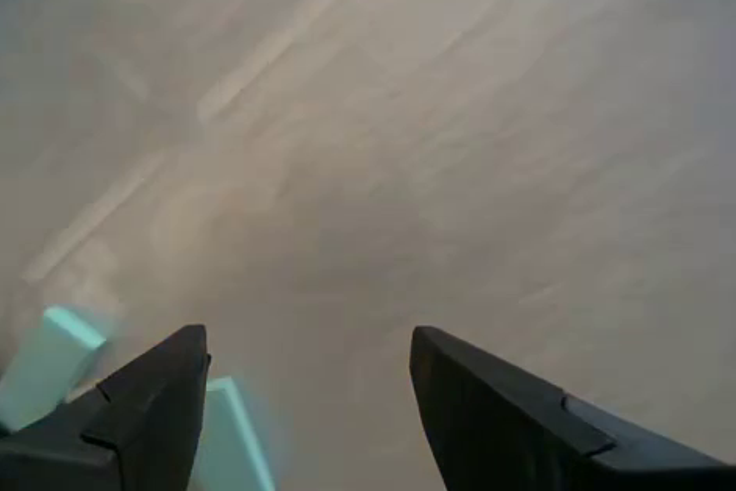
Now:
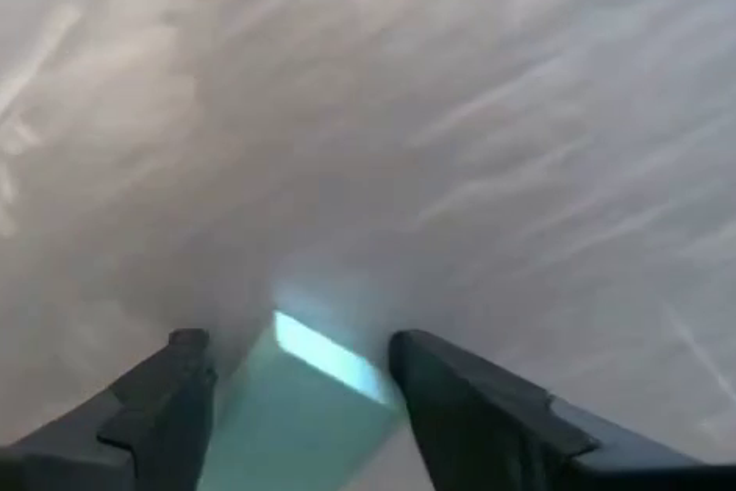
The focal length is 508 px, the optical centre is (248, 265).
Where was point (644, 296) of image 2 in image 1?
hidden
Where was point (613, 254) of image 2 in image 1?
hidden
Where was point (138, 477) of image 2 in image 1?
on the gripper
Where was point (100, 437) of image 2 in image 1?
on the gripper
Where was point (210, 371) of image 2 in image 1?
on the gripper
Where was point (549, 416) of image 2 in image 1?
on the gripper
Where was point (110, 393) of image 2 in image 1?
on the gripper
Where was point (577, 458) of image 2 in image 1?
on the gripper
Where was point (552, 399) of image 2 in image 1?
on the gripper
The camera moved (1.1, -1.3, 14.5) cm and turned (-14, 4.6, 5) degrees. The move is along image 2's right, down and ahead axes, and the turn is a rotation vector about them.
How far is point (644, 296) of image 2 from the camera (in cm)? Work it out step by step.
In image 1: hidden, so can't triangulate
Estimated depth: about 9.9 cm
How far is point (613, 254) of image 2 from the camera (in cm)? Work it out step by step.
In image 1: hidden, so can't triangulate
Estimated depth: about 9.6 cm
